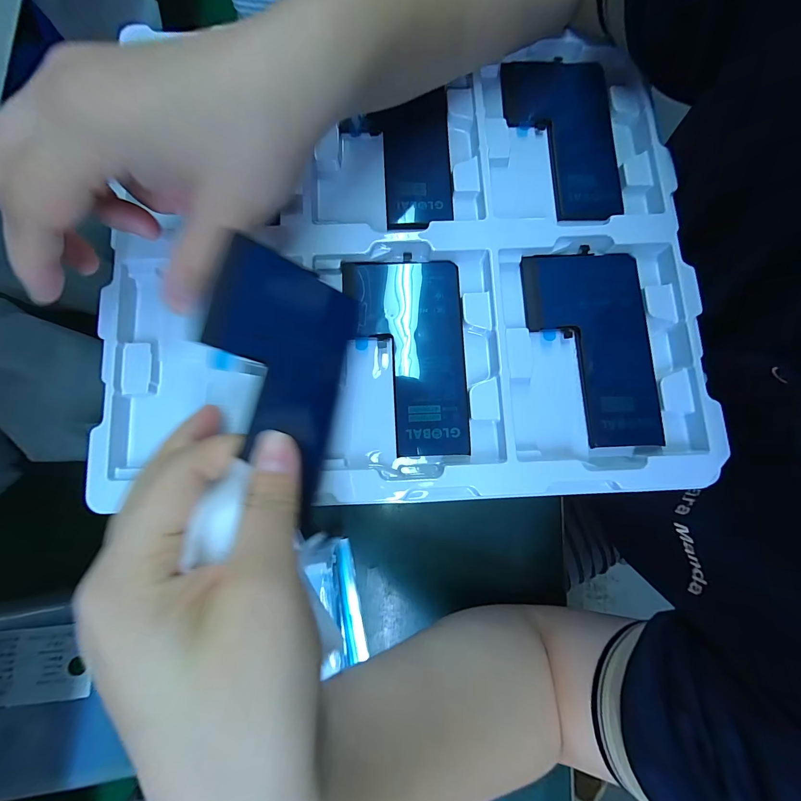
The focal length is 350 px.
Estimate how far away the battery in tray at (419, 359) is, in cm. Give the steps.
Edge pixels: (400, 262), (414, 457)
True span ≈ 10.7 cm
Apparent span = √((414 - 400)² + (457 - 262)²) = 196 px
Depth = focal length · true span / apparent span = 350 · 10.7 / 196 = 19.1 cm
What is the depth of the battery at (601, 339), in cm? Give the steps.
Edge pixels: (575, 254), (606, 448)
True span ≈ 10.8 cm
Apparent span = √((606 - 575)² + (448 - 254)²) = 196 px
Depth = focal length · true span / apparent span = 350 · 10.8 / 196 = 19.3 cm
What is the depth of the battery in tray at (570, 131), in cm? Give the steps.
Edge pixels: (549, 61), (572, 220)
True span ≈ 9.9 cm
Apparent span = √((572 - 549)² + (220 - 61)²) = 161 px
Depth = focal length · true span / apparent span = 350 · 9.9 / 161 = 21.5 cm
